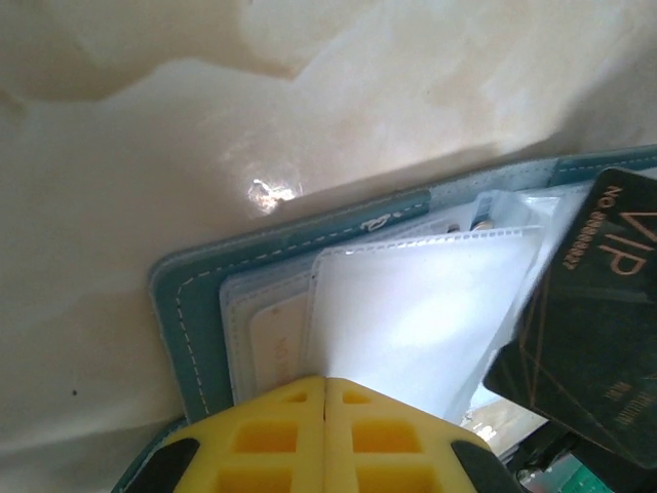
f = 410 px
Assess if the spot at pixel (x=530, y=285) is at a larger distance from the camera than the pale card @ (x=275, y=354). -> yes
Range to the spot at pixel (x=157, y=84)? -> 5.0cm
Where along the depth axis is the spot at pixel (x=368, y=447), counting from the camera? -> 7.3cm
